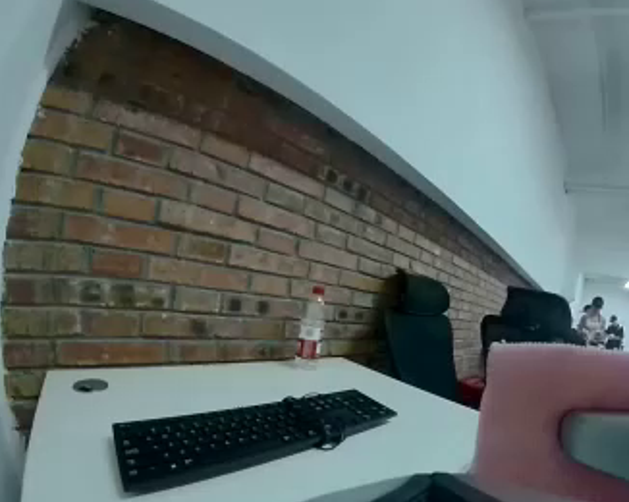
Between pixel [537, 228] and pixel [350, 441], the one that lies farther from the camera is pixel [537, 228].
Pixel [307, 155] is at a depth of 0.9 m.
The 3D distance between pixel [521, 139] and pixel [554, 466] comes to 2.1 m.
Of the pair pixel [521, 139] and pixel [487, 85], the one farther out is pixel [521, 139].
Given pixel [554, 466] and pixel [479, 271], the farther one from the lens is pixel [479, 271].
